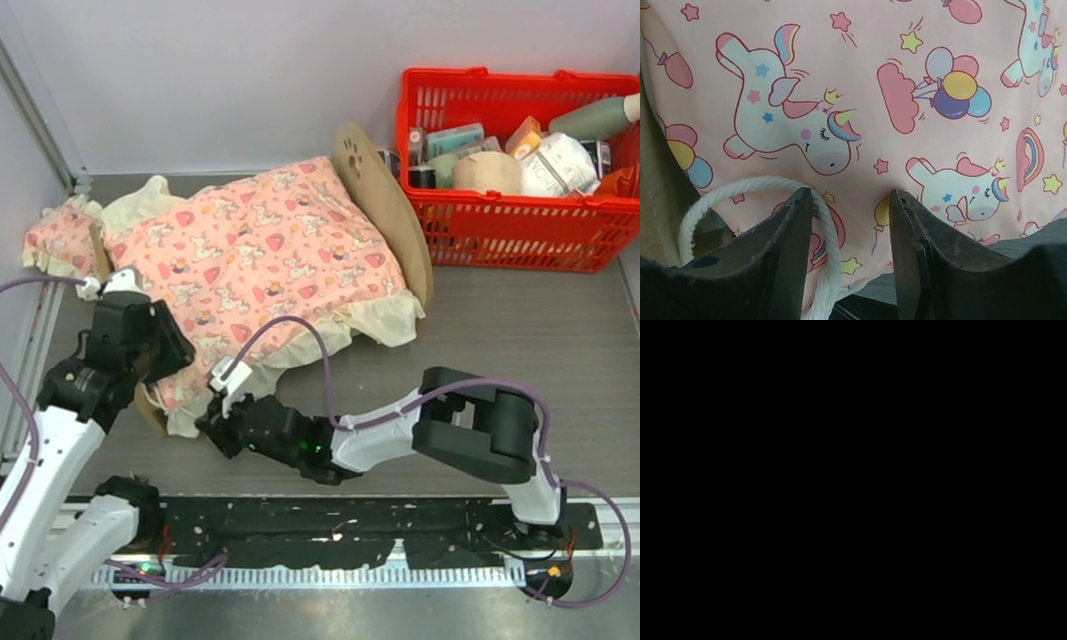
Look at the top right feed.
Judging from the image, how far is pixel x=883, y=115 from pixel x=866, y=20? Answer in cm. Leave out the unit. 4.0
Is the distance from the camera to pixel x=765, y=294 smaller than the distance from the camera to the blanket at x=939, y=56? Yes
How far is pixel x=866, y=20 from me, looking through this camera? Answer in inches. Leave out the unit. 5.5
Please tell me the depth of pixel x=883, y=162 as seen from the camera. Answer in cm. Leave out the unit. 14.4
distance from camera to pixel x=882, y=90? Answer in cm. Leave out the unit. 14.2
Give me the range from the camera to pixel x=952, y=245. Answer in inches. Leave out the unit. 3.2
